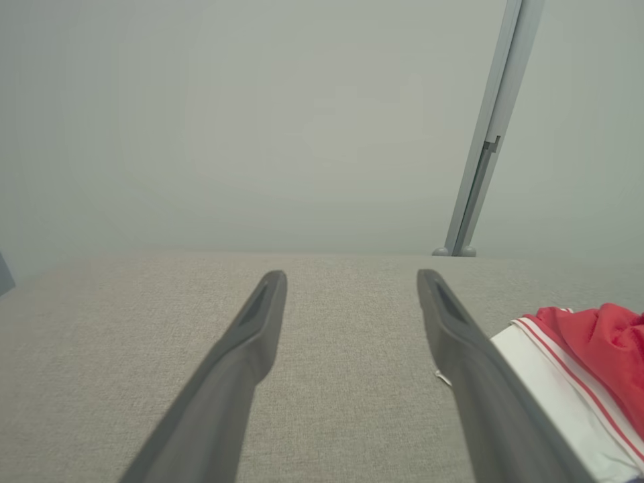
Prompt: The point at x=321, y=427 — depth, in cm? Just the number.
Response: 21.4

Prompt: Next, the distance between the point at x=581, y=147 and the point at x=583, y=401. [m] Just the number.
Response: 0.670

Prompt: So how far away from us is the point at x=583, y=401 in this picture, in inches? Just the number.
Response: 8.8

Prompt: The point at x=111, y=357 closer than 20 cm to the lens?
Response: no

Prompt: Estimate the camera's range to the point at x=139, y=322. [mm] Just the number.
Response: 306

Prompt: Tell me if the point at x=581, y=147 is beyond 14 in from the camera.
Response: yes

